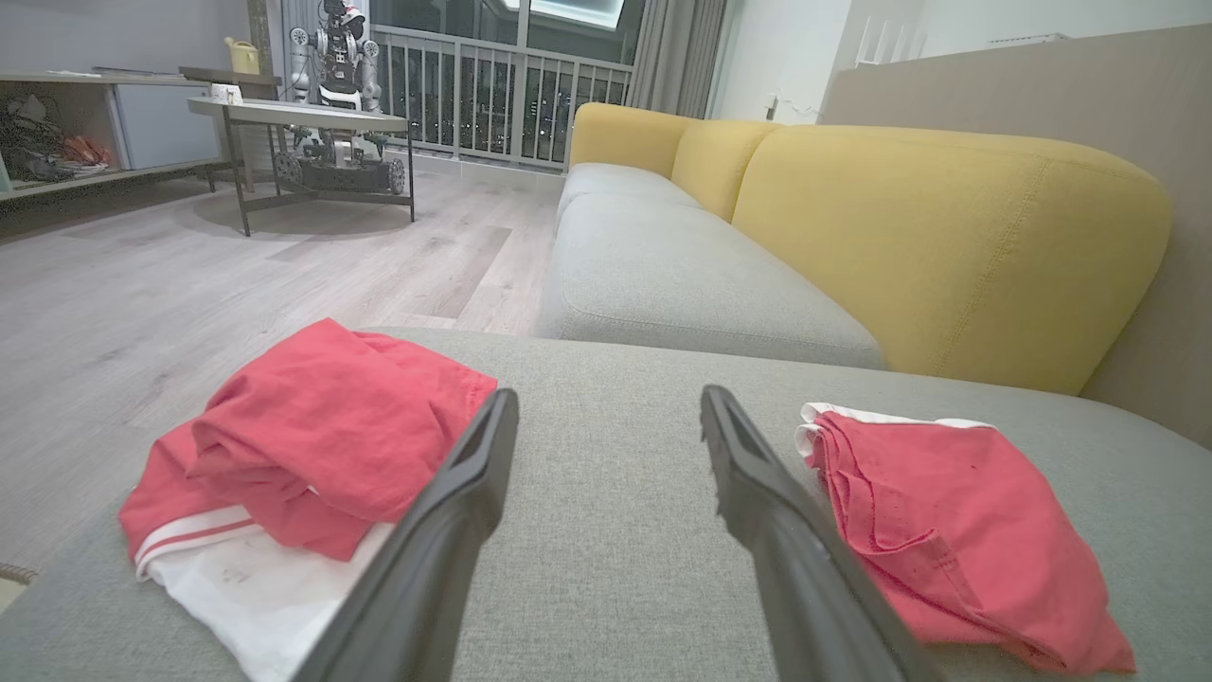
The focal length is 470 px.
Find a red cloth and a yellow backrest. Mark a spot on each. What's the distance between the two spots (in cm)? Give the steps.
Red cloth: pixel (313, 448), depth ≈ 22.0 cm
Yellow backrest: pixel (978, 240), depth ≈ 63.1 cm
Offset in the image plane ≈ 68.6 cm
Depth offset = 63.1 - 22.0 = 41.1 cm
Distance = sqrt(offset in the image plane^2 + depth offset^2) = sqrt(68.6^2 + 41.1^2) = 80.0 cm
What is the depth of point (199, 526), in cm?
23.5
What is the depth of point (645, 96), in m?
3.08
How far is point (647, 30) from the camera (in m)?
2.92
